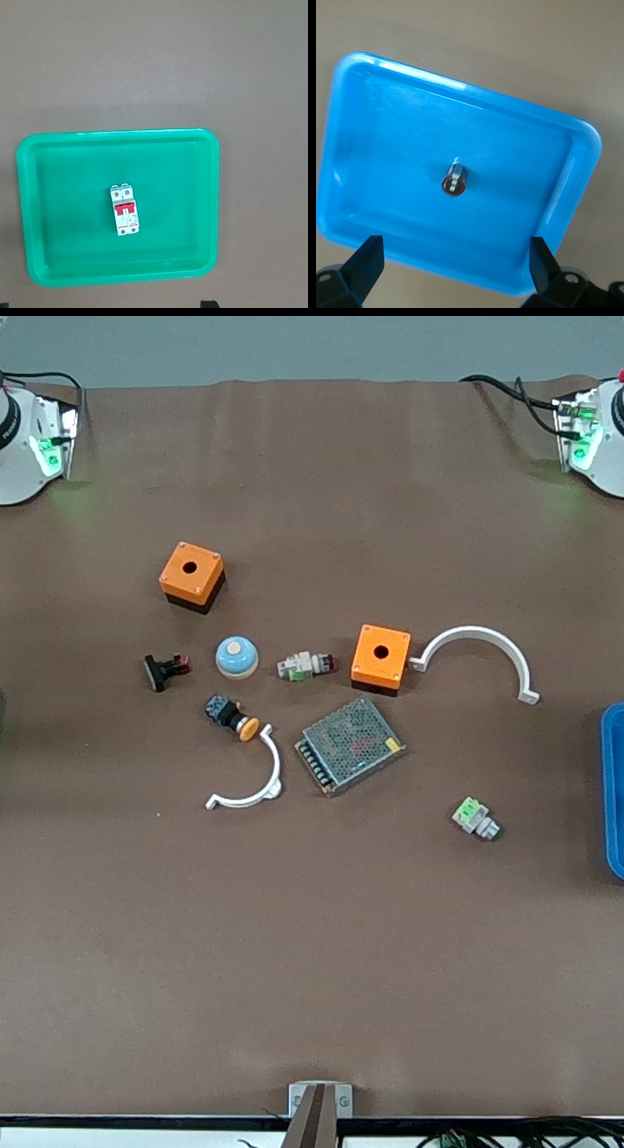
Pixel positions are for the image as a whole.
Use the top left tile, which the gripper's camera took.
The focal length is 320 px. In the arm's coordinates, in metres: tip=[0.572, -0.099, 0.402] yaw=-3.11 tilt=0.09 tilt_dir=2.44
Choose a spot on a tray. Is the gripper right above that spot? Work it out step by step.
Tray: pixel (58, 172)
Going straight down, the gripper lands at: (101, 183)
Gap right in the picture ≈ -0.073 m
Gap up in the picture ≈ 0.022 m
Picture right, in the arm's axes = (cos(yaw), sin(yaw)) = (cos(-3.11), sin(-3.11)) = (-1.000, -0.032)
Picture up, in the arm's axes = (-sin(yaw), cos(yaw)) = (0.032, -1.000)
Move = gap right × picture right + gap up × picture up = -0.073 × (-1.000, -0.032) + 0.022 × (0.032, -1.000) = (0.074, -0.020) m
Goal = tip + move = (0.572, -0.099) + (0.074, -0.020) = (0.646, -0.119) m
Distance to move = √(0.074² + (-0.020)²) = 0.077 m
Lined up (within 0.02 m)? 0.077 ≥ 0.02, so no
